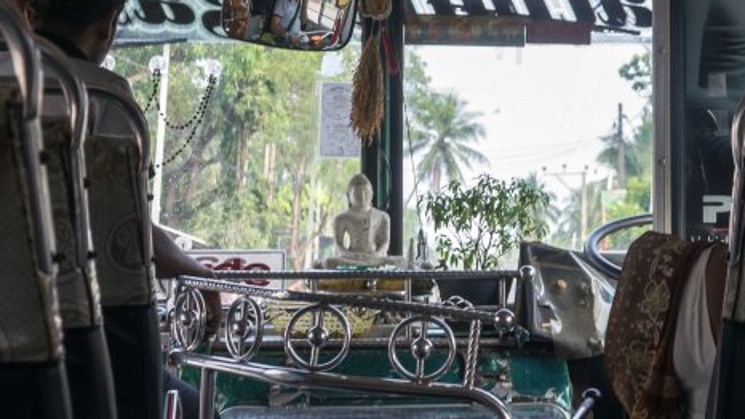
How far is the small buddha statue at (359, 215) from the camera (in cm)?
646.9
